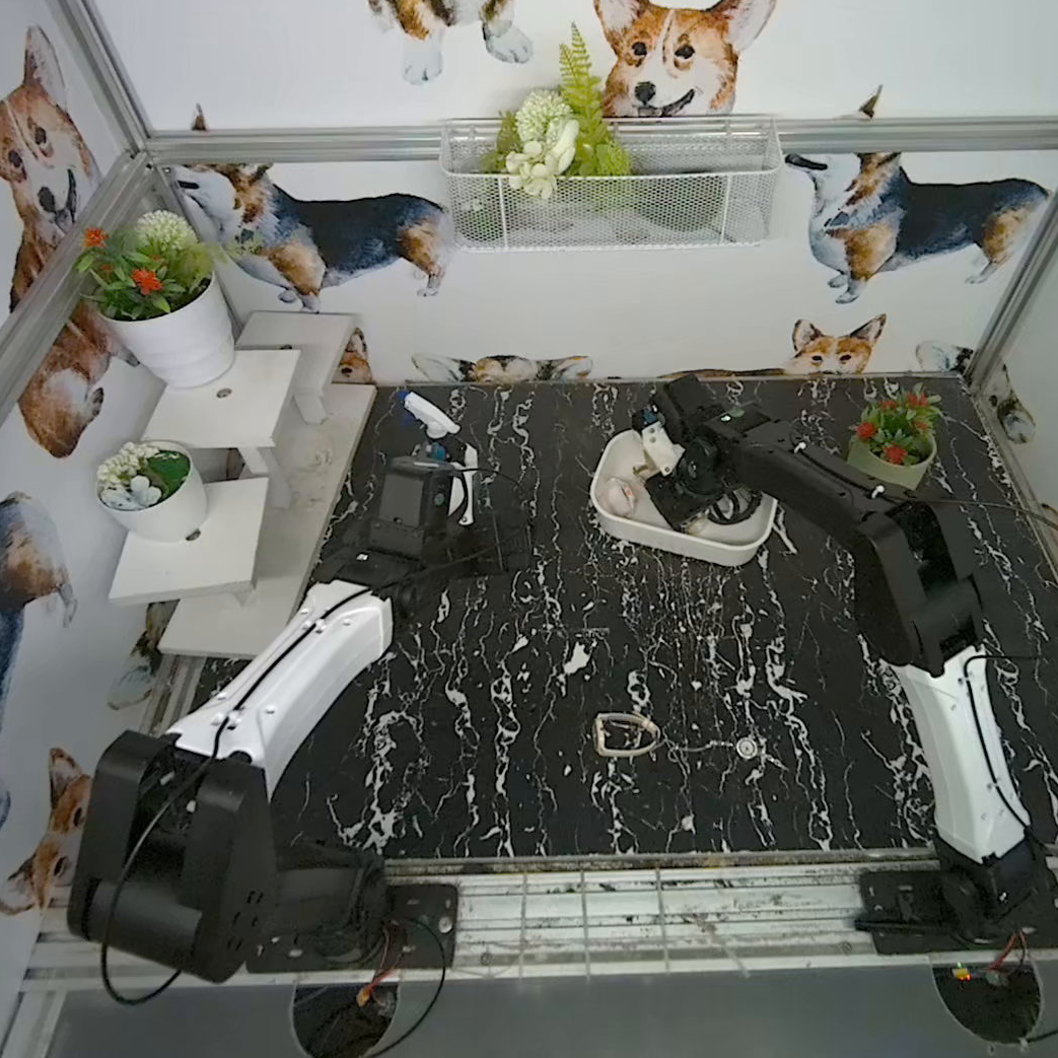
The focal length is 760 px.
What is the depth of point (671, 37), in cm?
87.5
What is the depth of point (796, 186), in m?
1.01
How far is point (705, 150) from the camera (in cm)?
94.0
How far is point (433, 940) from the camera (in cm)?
74.3
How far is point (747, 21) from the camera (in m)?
0.86
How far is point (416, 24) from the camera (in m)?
0.86
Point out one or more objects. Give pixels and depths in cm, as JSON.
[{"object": "green pot red flowers", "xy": [893, 441], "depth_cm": 100.9}, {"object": "white stepped shelf", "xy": [221, 585], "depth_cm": 82.8}, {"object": "large white flower pot", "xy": [151, 281], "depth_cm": 81.9}, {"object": "green fern white flowers", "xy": [555, 136], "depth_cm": 79.9}, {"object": "clear blue spray bottle", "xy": [416, 408], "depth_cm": 96.9}, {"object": "small white flower pot", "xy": [156, 490], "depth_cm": 80.8}]
